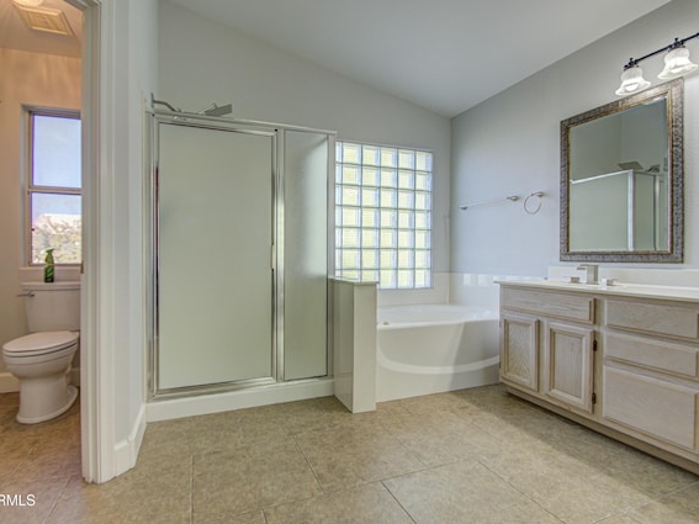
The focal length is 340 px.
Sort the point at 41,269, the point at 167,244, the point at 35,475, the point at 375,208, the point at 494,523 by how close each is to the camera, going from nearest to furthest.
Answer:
the point at 494,523, the point at 35,475, the point at 167,244, the point at 41,269, the point at 375,208

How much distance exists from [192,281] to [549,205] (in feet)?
9.29

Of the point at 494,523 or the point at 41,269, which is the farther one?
the point at 41,269

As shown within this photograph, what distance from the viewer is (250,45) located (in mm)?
2997

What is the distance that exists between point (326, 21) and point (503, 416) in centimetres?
318

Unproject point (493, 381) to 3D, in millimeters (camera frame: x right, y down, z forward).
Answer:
(1191, 988, 2815)

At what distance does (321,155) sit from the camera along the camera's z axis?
8.36ft

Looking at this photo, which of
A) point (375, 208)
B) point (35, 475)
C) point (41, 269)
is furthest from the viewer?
point (375, 208)

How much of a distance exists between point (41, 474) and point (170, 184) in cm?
164

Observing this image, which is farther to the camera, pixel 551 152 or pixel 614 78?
pixel 551 152

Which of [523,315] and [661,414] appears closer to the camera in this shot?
[661,414]

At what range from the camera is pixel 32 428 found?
197 cm

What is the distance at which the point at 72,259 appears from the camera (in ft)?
8.76

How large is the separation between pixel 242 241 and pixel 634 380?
2421 mm

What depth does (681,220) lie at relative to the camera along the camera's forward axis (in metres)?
2.05

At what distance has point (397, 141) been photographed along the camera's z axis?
12.0ft

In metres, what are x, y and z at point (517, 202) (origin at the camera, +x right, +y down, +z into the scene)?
(1.53, -0.54, 3.11)

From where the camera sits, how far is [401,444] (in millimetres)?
1877

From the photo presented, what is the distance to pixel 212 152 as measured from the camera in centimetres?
224

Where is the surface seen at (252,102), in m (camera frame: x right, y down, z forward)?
(-0.88, -1.43, 3.01)

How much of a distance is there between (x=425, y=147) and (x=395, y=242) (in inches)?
44.6

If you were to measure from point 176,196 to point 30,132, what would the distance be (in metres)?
1.53

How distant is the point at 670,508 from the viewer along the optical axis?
4.64 ft
